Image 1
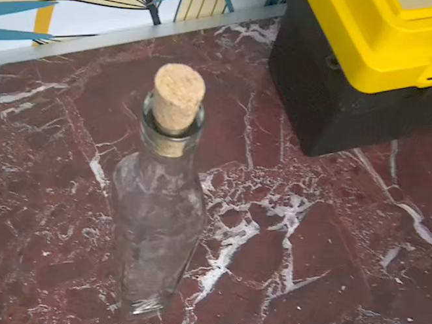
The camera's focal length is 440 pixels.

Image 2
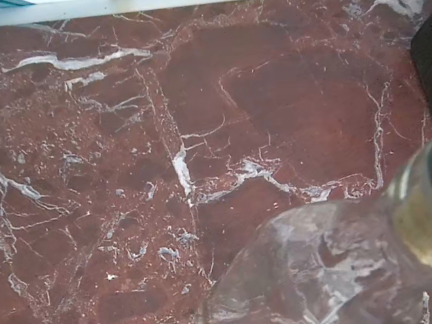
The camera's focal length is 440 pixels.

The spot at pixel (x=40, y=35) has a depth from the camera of 41 centimeters.
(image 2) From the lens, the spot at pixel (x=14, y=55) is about 40 centimeters away.
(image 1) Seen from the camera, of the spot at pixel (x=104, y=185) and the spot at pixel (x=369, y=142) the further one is the spot at pixel (x=369, y=142).
